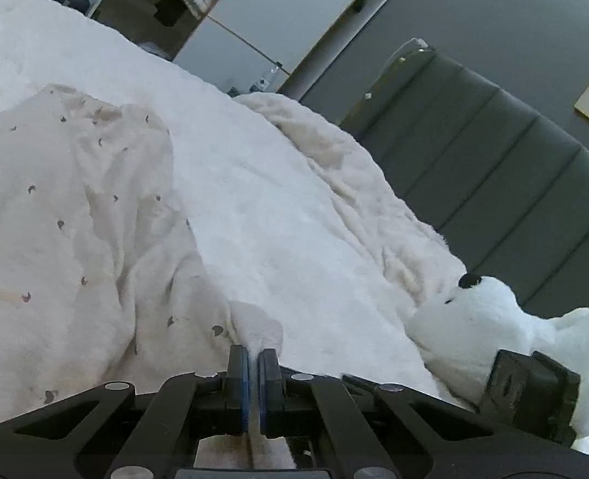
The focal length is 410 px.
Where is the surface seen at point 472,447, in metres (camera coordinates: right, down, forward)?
(0.035, 0.038, 0.065)

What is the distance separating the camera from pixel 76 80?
436mm

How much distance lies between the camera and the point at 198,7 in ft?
5.412

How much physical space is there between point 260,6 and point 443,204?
1265 mm

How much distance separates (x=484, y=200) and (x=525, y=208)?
14.7cm

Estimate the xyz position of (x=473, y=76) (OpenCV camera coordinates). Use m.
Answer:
(0.684, -0.618, 1.360)

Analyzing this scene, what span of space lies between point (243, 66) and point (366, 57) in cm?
62.5

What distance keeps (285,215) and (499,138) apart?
100.8 centimetres

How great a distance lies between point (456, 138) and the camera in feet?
4.445

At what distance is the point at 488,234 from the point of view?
120.2cm

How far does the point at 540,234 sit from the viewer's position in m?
1.082

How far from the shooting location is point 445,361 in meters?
0.581

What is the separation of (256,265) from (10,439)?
0.353 meters

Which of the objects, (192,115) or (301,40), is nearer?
(192,115)

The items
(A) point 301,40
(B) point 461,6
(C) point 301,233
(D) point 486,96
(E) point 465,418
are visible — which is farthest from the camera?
(A) point 301,40

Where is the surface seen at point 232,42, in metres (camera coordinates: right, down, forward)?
(-0.277, -0.951, 1.803)

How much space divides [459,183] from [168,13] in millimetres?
1466

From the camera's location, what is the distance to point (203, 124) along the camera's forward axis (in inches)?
27.08

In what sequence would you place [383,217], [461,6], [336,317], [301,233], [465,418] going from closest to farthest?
1. [465,418]
2. [336,317]
3. [301,233]
4. [383,217]
5. [461,6]

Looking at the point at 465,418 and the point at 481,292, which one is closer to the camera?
the point at 465,418

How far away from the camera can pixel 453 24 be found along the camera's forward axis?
63.73 inches

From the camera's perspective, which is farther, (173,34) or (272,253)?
(173,34)

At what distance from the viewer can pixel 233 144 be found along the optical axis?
71.7cm
